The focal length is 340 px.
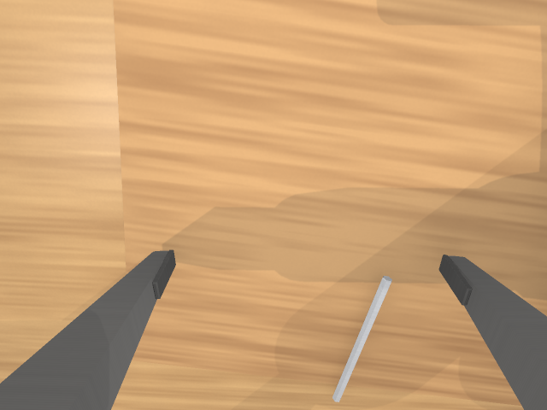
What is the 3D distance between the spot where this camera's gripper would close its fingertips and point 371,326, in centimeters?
4.4

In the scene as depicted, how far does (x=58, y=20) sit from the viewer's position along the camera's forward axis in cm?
10.0

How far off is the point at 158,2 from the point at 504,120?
114mm

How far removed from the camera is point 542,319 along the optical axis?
0.309 ft

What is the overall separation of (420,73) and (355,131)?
0.025 meters

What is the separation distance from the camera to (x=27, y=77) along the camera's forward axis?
10.7 centimetres

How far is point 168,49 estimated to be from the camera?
0.103 meters

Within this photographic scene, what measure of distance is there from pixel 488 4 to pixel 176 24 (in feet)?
0.297

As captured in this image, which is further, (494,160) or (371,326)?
(371,326)

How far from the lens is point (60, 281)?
0.141 meters

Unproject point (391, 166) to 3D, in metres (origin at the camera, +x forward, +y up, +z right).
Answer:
(0.117, 0.013, 0.041)

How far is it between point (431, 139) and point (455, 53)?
2.6 cm

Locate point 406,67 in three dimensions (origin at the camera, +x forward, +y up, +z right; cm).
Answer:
(10.4, 4.2, 4.1)

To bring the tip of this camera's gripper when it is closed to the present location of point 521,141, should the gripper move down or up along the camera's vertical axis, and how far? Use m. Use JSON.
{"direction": "up", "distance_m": 0.042}

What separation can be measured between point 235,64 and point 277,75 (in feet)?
0.044

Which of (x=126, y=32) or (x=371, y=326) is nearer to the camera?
(x=126, y=32)

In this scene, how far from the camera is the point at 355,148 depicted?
11.4cm

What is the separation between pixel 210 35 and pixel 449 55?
0.073m

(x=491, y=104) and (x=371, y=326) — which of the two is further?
(x=371, y=326)

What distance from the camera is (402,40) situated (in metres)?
0.101

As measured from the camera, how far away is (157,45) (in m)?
0.103

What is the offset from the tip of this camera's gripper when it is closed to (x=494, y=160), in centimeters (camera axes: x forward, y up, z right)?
(-1.4, 3.6, 6.3)

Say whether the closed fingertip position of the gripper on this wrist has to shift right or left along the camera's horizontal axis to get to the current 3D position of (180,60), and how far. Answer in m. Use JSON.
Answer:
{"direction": "left", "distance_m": 0.041}

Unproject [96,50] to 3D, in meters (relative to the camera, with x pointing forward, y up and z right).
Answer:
(0.104, 0.048, -0.055)

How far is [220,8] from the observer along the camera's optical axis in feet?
0.322
